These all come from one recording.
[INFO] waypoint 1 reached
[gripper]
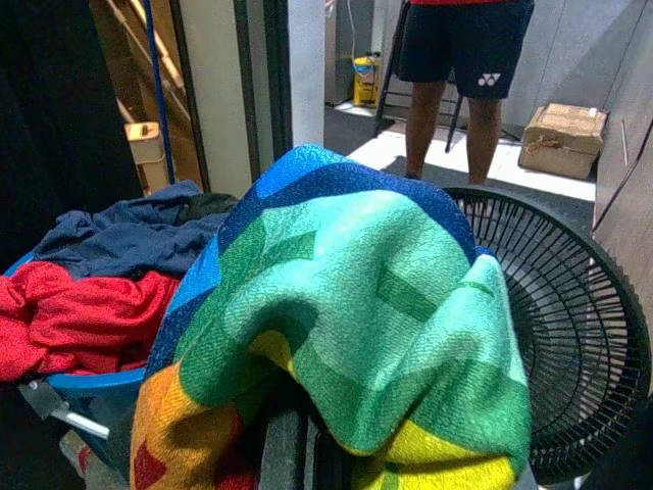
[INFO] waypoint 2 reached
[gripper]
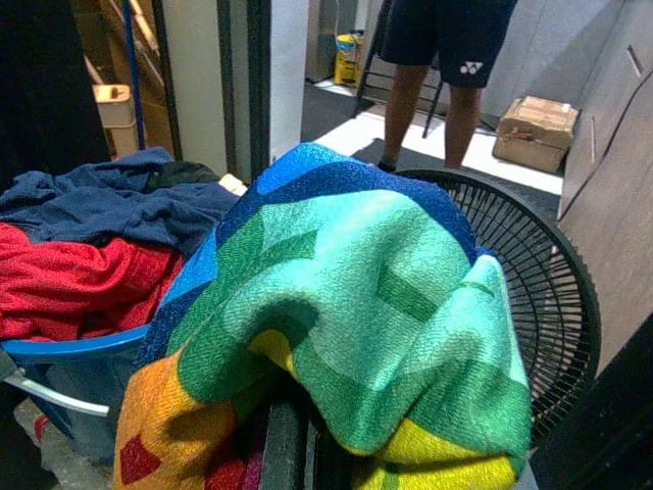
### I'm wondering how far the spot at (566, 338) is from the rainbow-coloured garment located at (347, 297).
38.1 cm

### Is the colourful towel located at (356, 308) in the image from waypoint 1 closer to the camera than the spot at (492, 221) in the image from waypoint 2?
Yes

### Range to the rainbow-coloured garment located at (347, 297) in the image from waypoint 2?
6.2 cm

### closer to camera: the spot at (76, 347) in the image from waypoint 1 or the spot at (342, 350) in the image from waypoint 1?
The spot at (342, 350) in the image from waypoint 1

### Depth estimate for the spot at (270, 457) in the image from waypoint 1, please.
6.6 cm

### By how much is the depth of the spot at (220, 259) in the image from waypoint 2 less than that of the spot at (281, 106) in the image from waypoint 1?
116.8 cm

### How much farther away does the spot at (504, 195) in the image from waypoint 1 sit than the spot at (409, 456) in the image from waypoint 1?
28.6 cm

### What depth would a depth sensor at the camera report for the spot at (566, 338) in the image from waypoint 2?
36.8 cm

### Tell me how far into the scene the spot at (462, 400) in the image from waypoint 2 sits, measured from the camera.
6.3 cm

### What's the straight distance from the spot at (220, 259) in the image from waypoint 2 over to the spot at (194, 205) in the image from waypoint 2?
41.3 cm

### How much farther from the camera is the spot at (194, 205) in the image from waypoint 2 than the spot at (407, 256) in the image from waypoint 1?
40.1 cm

